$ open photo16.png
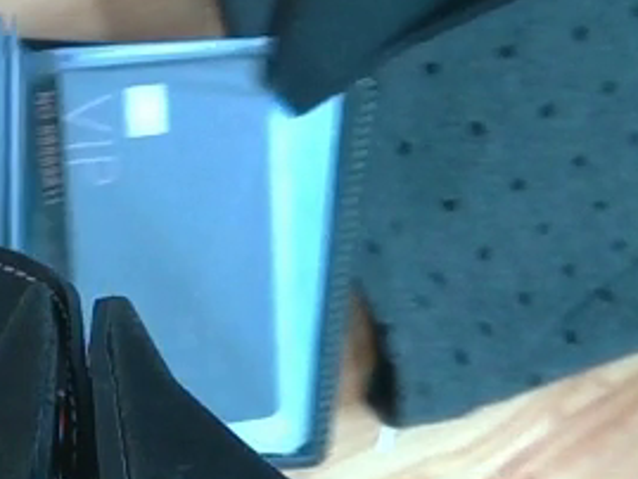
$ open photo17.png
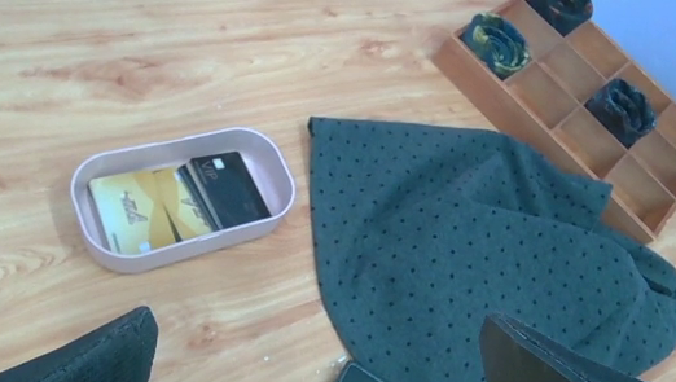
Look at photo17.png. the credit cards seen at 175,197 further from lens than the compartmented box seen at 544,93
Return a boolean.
false
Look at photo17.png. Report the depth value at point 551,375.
9.8 cm
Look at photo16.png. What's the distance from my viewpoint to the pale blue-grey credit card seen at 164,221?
22.7 cm
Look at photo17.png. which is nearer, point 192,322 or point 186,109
point 192,322
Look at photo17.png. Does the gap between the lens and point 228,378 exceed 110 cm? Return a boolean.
false
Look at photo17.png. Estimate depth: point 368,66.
70.6 cm
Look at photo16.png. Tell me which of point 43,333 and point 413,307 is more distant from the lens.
point 413,307
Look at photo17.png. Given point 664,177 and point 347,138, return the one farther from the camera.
point 664,177
